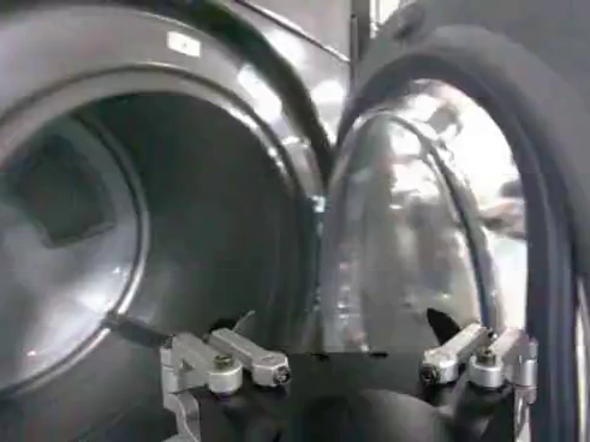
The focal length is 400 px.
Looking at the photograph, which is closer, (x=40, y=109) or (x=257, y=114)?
(x=40, y=109)

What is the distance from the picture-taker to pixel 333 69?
61.7 cm

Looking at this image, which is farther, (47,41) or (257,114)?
(257,114)

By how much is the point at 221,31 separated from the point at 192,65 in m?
0.051

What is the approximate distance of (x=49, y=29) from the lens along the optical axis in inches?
12.21

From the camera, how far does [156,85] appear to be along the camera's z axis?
16.04 inches

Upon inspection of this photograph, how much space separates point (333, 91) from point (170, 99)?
0.275 metres

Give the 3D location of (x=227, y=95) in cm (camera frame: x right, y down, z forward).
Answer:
(-7.8, -14.7, 47.4)

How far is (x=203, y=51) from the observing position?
43.2 centimetres

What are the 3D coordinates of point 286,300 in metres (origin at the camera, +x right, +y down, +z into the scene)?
(-0.012, 0.122, 0.610)

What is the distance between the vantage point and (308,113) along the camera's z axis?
1.825 feet

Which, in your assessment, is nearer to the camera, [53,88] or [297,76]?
[53,88]

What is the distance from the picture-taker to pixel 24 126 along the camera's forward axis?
12.56 inches

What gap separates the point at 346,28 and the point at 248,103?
0.867 feet

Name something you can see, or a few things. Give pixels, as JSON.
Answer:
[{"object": "drum", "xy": [63, 242]}]

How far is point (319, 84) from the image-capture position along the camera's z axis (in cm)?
58.5

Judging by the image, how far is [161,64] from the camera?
0.402 metres
